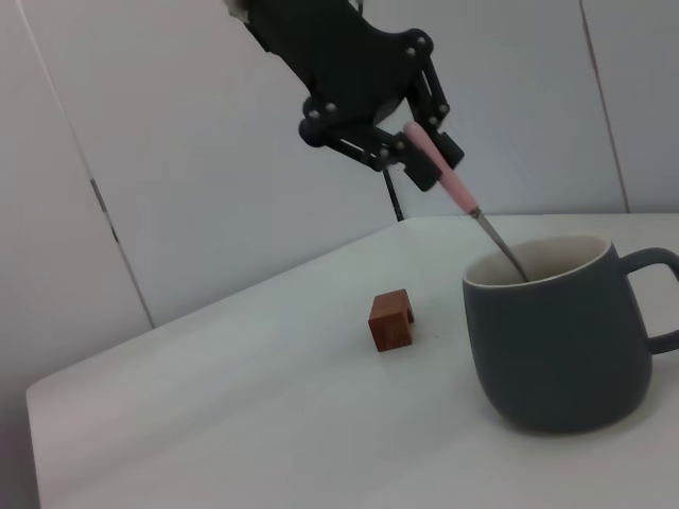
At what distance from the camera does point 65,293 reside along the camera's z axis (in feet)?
2.73

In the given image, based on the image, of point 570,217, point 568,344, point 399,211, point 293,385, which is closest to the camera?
point 568,344

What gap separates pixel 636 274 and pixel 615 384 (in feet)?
0.72

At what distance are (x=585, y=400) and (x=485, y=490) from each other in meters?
0.07

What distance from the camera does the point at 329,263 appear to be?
903mm

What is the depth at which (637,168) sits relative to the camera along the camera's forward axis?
25.92 inches

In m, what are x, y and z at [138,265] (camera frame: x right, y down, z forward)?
(-0.280, 0.013, 0.867)

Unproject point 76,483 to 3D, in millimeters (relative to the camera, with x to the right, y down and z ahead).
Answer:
(-196, 165, 472)

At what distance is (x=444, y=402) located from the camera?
0.41 metres

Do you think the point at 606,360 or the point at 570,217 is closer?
the point at 606,360

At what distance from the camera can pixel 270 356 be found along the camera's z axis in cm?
60.5

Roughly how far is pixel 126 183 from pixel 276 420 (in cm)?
50.1

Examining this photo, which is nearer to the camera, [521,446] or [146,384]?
[521,446]

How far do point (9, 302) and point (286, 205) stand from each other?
38.3 cm

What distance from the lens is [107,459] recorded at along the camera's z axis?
0.49 metres

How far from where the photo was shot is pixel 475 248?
738 mm

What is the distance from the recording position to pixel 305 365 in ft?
1.82

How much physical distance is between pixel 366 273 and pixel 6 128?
0.47 meters

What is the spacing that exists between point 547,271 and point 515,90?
16.69 inches

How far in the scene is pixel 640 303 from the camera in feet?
1.53

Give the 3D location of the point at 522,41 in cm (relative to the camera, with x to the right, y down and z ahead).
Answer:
(19.3, -23.5, 71.1)

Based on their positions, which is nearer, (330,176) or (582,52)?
(582,52)

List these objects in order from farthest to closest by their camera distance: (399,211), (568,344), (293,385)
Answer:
(399,211), (293,385), (568,344)
